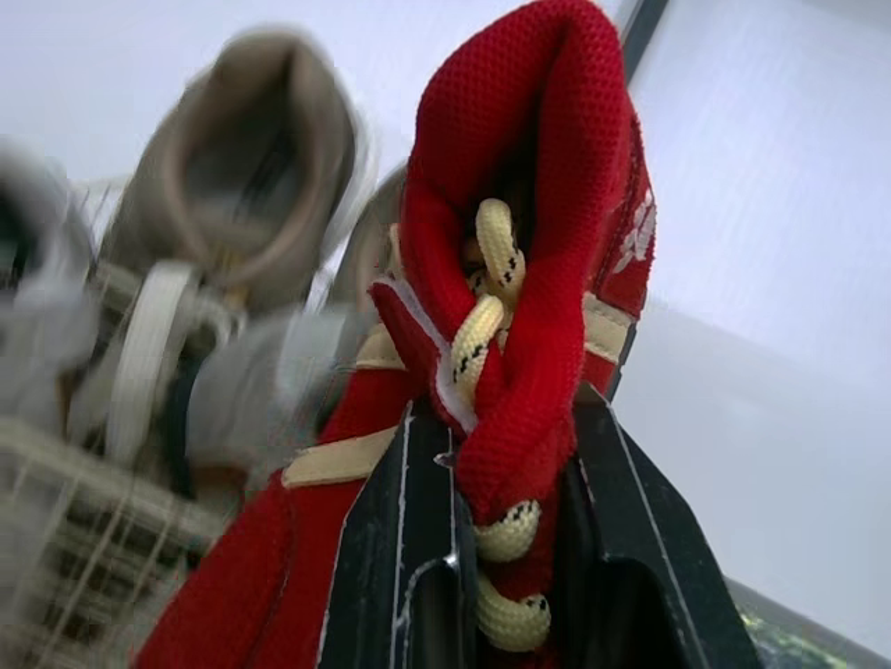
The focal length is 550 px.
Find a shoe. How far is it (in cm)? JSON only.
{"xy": [252, 184], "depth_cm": 22.2}
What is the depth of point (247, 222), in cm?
21.3
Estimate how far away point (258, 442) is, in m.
0.14
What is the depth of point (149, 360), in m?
0.18
